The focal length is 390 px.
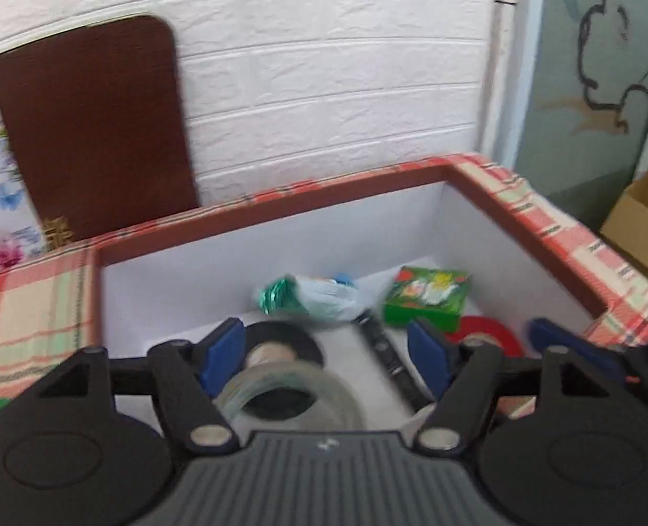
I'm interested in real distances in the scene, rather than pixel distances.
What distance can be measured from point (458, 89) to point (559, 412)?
597 mm

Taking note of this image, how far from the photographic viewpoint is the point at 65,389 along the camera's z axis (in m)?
0.074

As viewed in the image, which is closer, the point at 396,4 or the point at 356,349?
the point at 356,349

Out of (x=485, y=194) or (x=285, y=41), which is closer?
(x=485, y=194)

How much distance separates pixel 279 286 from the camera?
295mm

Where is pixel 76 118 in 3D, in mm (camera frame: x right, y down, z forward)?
(-260, -146, 323)

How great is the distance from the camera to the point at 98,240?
38.8cm

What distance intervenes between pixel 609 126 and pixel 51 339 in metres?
1.218

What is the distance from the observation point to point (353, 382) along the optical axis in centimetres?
27.5

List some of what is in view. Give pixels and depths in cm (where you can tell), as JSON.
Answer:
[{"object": "clear tape roll", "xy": [293, 397]}, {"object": "snack packet", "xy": [319, 301]}, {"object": "red tape roll", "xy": [490, 332]}, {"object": "green carton", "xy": [428, 296], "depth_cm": 29.9}, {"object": "black tape roll", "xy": [283, 345], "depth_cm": 27.7}, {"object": "box", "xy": [526, 240], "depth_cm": 25.0}]

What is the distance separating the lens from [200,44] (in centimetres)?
35.9

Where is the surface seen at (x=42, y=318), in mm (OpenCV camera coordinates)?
(-276, 60, 304)

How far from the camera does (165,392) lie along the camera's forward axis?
7.4 cm

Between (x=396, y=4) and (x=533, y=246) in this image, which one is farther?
(x=396, y=4)

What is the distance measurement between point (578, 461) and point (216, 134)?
1.516 ft

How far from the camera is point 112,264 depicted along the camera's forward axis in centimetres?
22.9

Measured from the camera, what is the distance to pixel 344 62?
1.461ft

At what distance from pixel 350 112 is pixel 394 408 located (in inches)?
15.29
